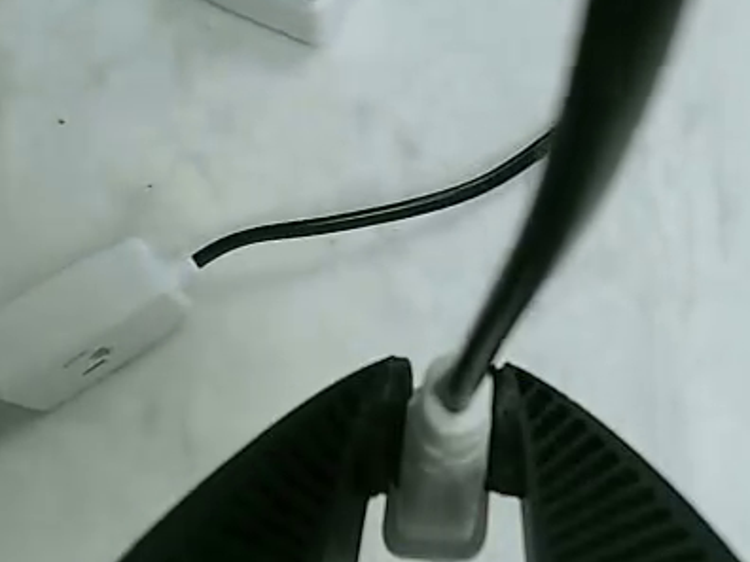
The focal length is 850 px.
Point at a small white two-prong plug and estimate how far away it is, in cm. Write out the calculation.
Position in the image: (438, 477)
Edge pixels: (401, 454), (488, 463)
Size in the image = sqrt((488 - 401)^2 + (463 - 454)^2) = 87 px
Physical size: about 1.3 cm
Depth = focal length * physical size / size in the image = 850 * 1.3 / 87 = 12.7 cm
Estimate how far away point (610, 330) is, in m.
0.239
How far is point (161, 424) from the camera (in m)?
0.221
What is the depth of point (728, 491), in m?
0.230
